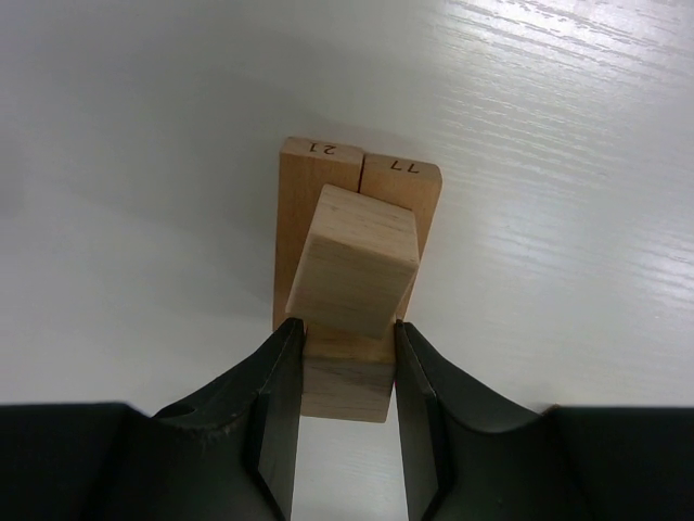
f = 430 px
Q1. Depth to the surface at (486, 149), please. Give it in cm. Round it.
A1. 13 centimetres

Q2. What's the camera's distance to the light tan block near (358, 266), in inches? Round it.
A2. 4 inches

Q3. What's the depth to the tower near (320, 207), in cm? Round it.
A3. 11 centimetres

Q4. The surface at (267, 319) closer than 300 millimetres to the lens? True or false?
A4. true

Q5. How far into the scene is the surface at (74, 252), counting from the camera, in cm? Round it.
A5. 17 centimetres

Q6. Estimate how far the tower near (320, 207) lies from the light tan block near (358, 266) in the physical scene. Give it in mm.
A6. 20 millimetres

